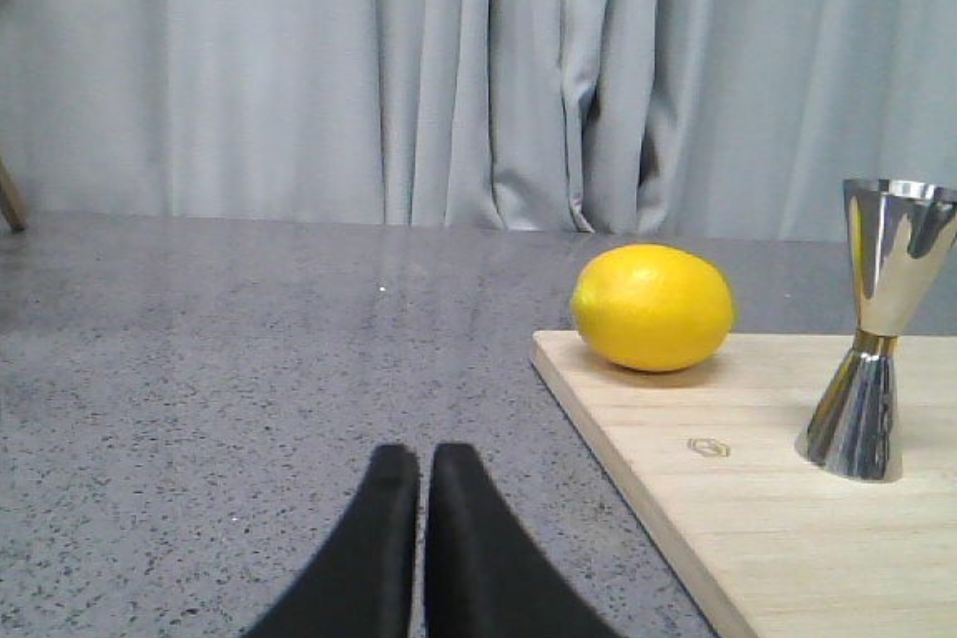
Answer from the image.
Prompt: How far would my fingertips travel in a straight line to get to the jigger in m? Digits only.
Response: 0.275

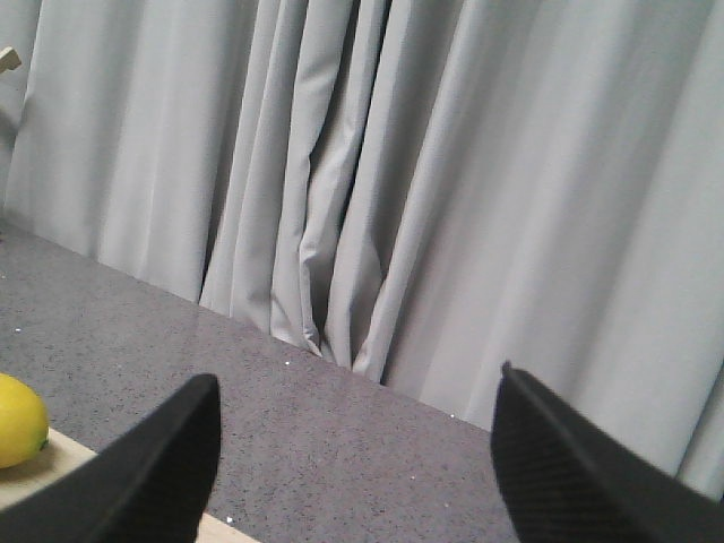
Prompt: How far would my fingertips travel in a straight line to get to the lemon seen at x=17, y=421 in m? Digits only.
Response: 0.370

